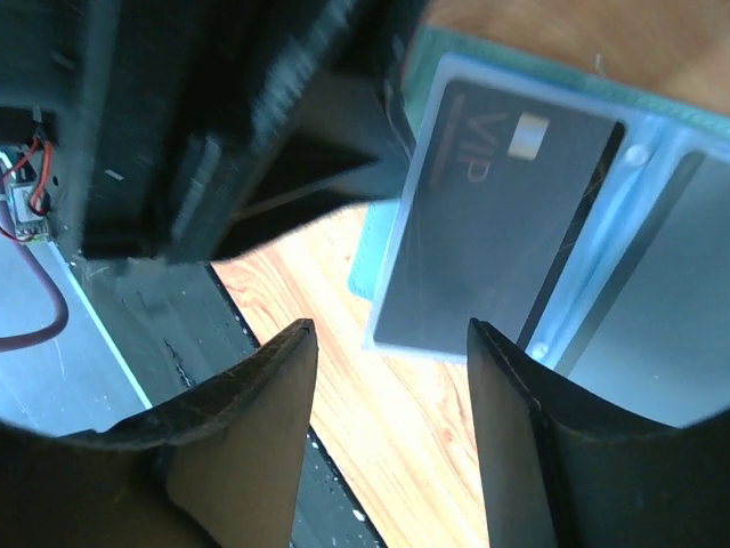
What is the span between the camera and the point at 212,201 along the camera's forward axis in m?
0.09

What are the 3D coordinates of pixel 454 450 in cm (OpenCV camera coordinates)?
(3.9, 7.6, 20.9)

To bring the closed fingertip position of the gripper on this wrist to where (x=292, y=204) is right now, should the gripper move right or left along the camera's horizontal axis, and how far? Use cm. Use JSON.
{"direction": "left", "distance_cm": 2.2}

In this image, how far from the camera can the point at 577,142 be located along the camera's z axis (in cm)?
13.8

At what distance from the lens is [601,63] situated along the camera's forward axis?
0.14 metres

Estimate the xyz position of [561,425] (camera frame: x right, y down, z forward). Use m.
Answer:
(0.027, 0.021, 0.066)

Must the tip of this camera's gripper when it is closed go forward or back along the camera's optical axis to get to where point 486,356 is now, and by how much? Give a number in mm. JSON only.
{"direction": "back", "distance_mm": 40}

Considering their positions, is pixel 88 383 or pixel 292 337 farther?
pixel 88 383

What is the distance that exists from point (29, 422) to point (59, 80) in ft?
1.67

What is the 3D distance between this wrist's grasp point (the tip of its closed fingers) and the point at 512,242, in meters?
0.05

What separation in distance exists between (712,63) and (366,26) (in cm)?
10.5

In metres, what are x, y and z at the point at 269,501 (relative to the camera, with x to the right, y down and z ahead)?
(-0.018, 0.044, 0.095)

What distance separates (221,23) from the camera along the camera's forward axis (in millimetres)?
74

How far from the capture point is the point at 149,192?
0.291 ft

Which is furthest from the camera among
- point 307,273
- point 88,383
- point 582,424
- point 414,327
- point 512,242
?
point 88,383

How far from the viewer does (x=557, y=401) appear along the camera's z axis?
0.08 metres

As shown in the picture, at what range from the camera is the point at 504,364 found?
100 millimetres

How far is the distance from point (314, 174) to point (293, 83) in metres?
0.05

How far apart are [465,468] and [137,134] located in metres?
0.19

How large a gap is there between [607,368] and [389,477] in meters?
0.12

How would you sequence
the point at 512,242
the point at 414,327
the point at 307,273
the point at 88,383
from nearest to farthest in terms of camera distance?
the point at 512,242, the point at 414,327, the point at 307,273, the point at 88,383

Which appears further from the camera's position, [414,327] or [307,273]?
[307,273]

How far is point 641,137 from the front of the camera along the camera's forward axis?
131 millimetres

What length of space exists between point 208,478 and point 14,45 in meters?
0.06

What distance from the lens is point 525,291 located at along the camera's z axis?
159mm

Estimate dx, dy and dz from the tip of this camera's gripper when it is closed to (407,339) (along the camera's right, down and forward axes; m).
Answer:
(0.014, 0.007, 0.030)

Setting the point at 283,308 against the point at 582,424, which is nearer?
the point at 582,424
